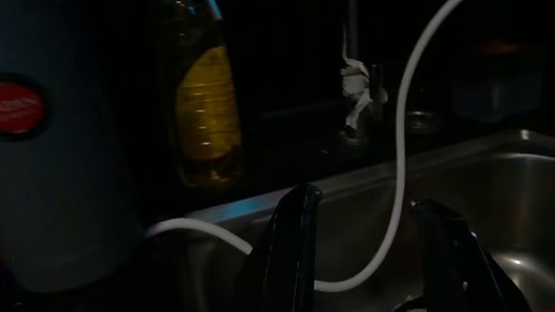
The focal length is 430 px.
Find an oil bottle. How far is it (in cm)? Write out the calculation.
Pixel: (195, 71)
Edge pixels: (162, 91), (232, 79)
Apparent size = √((232 - 162)² + (91 - 79)²) = 71 px
True size ≈ 7.8 cm
Depth = focal length × true size / apparent size = 430 × 7.8 / 71 = 47.2 cm
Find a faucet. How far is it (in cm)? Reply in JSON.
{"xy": [370, 100], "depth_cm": 52.6}
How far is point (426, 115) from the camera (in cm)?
64.4
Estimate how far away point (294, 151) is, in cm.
58.2
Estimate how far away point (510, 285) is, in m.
0.077
